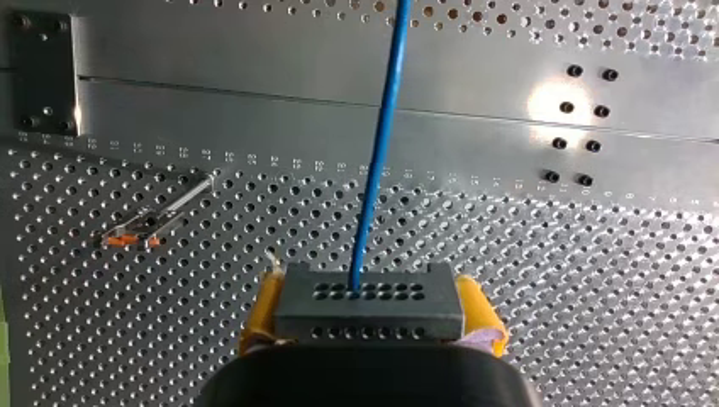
Prompt: Tell me how far into the scene pixel (321, 260) sits, measured from the camera. Answer in cm.
Response: 48.1

Prompt: Camera-to-pixel (582, 80) range, in cm?
Response: 43.1

Prompt: From where this photo was taken, how far away is pixel (31, 92), in cm?
Response: 43.3

Prompt: From this vantage point, how far off is pixel (311, 129), in cm?
Response: 44.5

Prompt: Give the depth of pixel (36, 297) relative to the camera. Answer in cm.
Response: 49.2

Prompt: Say the depth of pixel (550, 319). Answer in cm.
Response: 49.7

